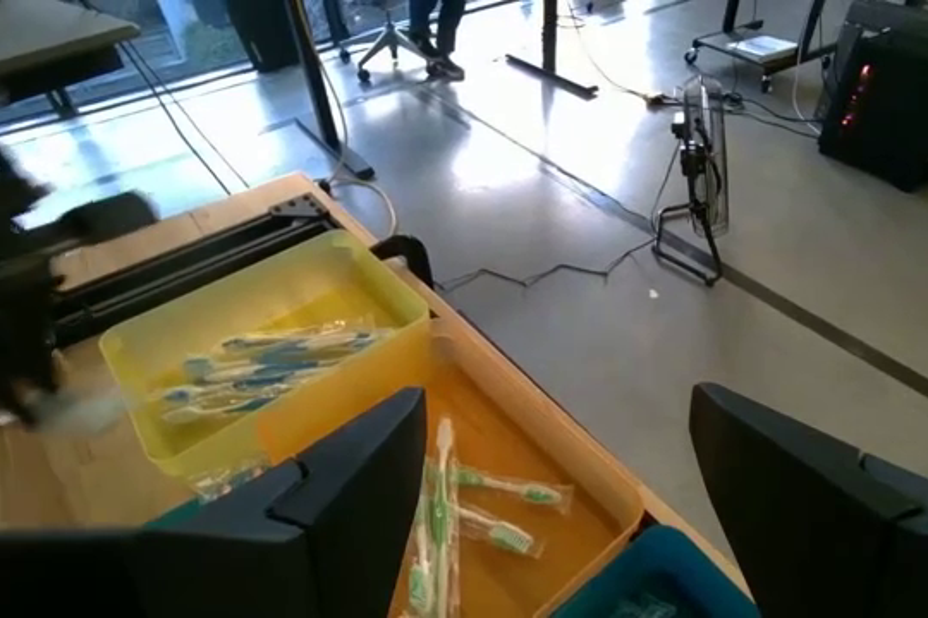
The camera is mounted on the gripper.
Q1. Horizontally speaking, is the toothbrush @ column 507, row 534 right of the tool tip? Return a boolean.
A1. False

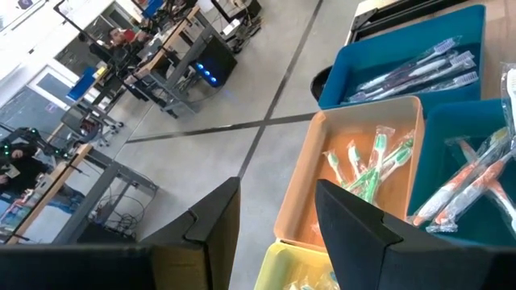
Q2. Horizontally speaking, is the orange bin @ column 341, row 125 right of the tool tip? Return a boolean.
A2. True

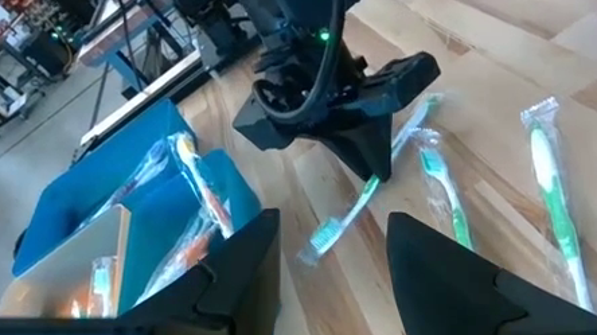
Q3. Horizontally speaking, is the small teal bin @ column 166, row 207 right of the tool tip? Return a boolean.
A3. False

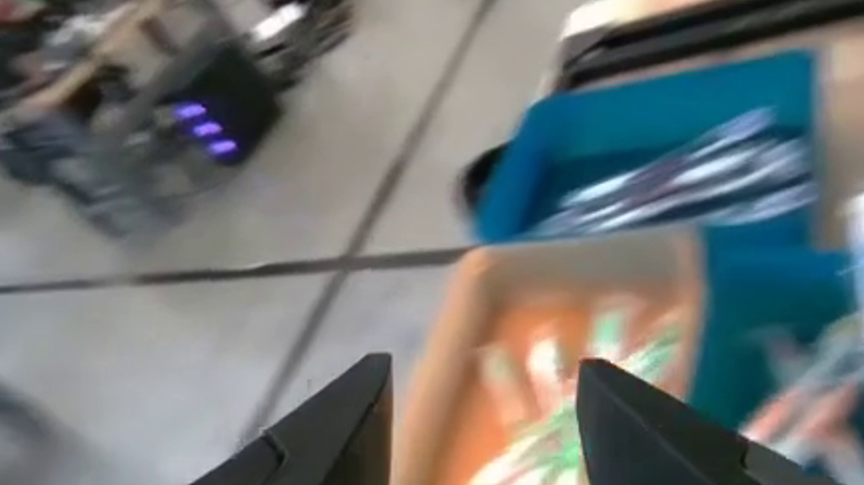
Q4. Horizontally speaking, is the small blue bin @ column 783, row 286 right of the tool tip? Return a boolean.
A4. True

